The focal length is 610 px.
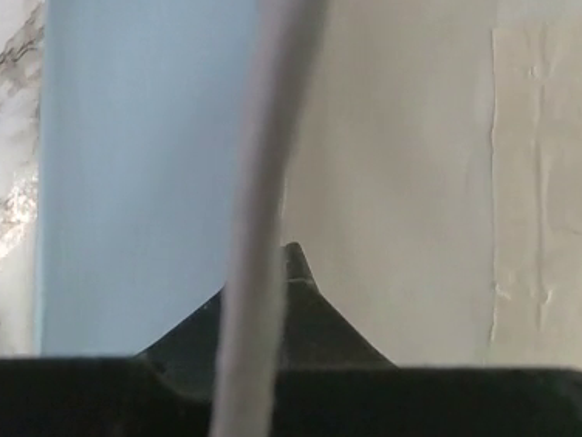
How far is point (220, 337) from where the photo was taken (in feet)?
0.29

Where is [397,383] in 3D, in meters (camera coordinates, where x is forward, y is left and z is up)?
(0.034, -0.006, -0.009)

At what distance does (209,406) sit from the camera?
4.9cm

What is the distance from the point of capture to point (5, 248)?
0.36 metres

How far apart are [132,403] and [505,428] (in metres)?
0.02

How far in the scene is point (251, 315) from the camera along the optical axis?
0.10 meters

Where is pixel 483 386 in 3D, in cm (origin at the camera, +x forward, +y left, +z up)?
(3.4, -1.1, -0.9)

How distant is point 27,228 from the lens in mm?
367

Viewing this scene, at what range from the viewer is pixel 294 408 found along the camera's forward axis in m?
0.03

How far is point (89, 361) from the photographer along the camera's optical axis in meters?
0.04

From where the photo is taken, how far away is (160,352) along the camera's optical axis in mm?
84

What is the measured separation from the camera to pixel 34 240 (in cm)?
36.7

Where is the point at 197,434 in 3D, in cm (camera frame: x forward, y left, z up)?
(4.9, 0.7, -1.7)
